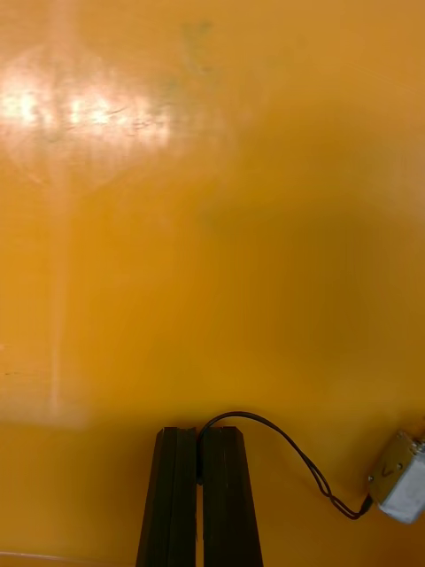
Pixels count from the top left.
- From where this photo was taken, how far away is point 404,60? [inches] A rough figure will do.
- 3 inches.
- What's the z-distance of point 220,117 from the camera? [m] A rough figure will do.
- 0.08 metres.
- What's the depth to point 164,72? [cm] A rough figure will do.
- 8 centimetres.
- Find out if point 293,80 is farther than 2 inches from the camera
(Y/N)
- Y.
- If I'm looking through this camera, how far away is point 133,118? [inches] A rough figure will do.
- 3 inches.
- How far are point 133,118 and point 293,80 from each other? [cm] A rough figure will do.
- 4 centimetres.
